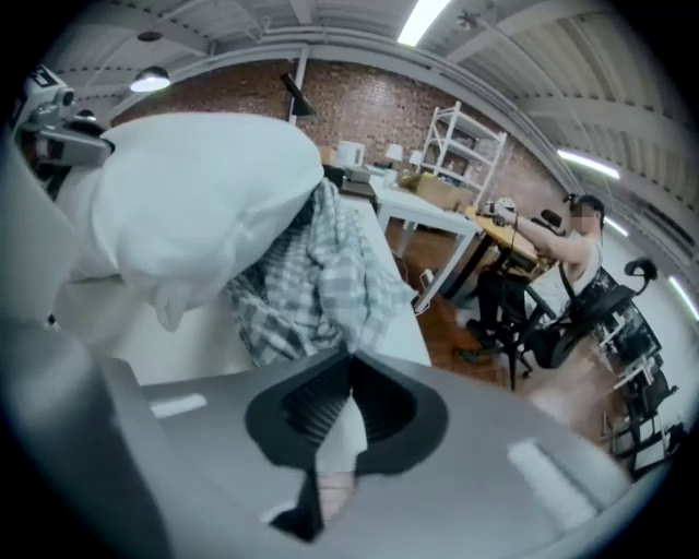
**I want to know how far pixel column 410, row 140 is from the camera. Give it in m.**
2.16 m

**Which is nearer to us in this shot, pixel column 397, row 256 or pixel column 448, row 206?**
pixel column 448, row 206

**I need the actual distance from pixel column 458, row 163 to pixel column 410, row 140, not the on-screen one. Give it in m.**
0.96 m

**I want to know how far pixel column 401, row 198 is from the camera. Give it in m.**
0.75 m

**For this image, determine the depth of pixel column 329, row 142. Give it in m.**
2.21 m

